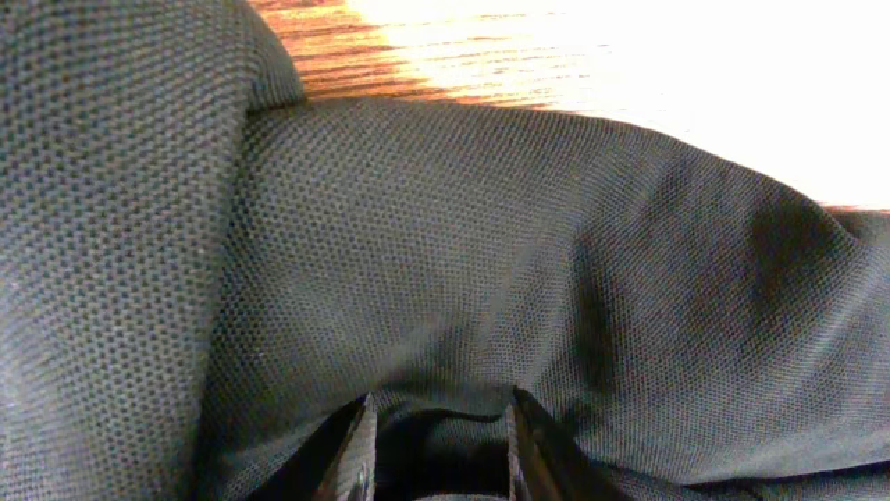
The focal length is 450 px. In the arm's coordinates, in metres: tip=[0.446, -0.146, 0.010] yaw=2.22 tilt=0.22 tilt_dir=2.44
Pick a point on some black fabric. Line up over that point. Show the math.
Black fabric: at (558, 238)
Going straight down, the gripper lands at: (437, 398)
Error right in the image ≈ 0.026 m
Error up in the image ≈ 0.036 m
Image right, in the arm's axes = (cos(yaw), sin(yaw)) = (cos(2.22), sin(2.22)) = (-0.605, 0.797)
Image up, in the arm's axes = (-sin(yaw), cos(yaw)) = (-0.797, -0.605)
Move = error right · image right + error up · image up = 0.026 · (-0.605, 0.797) + 0.036 · (-0.797, -0.605) = (-0.044, -0.001) m
New position = tip + move = (0.446, -0.146) + (-0.044, -0.001) = (0.402, -0.147) m
Distance to move = √((-0.044)² + (-0.001)²) = 0.044 m
Lined up already (within 0.02 m)? 0.044 ≥ 0.02, so no
